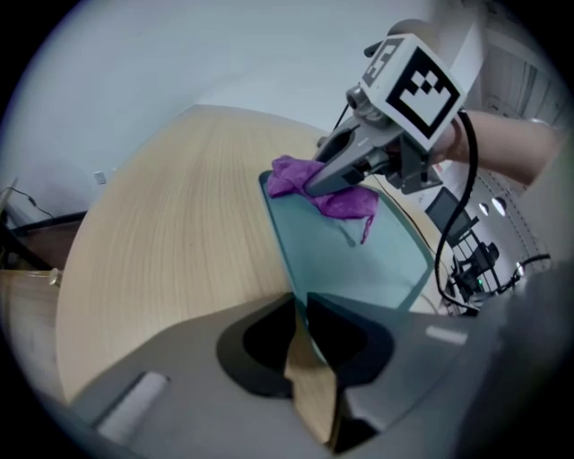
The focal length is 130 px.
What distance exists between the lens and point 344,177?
4.96 inches

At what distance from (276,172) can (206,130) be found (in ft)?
0.901

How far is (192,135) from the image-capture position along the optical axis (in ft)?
0.736

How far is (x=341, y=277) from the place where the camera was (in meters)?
0.135

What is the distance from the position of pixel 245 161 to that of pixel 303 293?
8.71 inches

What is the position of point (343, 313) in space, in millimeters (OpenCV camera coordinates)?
(32, 50, 68)

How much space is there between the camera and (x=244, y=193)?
0.165 meters

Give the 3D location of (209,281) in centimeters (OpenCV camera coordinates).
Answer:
(-6.1, 4.1, 9.1)

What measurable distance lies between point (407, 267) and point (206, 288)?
254mm

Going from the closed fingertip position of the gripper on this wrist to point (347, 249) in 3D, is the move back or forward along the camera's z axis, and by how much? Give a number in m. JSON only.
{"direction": "forward", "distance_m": 0.043}

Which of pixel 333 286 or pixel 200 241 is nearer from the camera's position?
pixel 200 241

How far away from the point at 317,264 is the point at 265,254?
5.6 centimetres

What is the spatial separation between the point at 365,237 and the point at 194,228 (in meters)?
0.202

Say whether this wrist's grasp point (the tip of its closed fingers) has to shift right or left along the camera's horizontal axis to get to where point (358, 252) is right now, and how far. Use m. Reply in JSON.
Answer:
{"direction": "right", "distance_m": 0.078}

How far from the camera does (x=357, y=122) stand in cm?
11.8

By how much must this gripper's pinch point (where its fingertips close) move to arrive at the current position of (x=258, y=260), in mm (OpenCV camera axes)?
(-35, -25, 7)

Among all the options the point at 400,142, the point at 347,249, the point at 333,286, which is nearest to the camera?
the point at 400,142

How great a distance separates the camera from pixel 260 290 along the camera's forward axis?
3.98 inches

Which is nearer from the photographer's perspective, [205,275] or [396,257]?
[205,275]

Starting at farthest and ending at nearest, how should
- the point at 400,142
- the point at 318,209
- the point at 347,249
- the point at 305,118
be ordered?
1. the point at 305,118
2. the point at 318,209
3. the point at 347,249
4. the point at 400,142

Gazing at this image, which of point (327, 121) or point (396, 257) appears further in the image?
point (327, 121)

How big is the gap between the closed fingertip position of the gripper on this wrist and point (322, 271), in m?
0.037

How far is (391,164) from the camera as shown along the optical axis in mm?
109

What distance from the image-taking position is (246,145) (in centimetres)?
26.1

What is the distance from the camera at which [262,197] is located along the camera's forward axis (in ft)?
0.557

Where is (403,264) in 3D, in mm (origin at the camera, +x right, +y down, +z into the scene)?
(171, 55, 163)
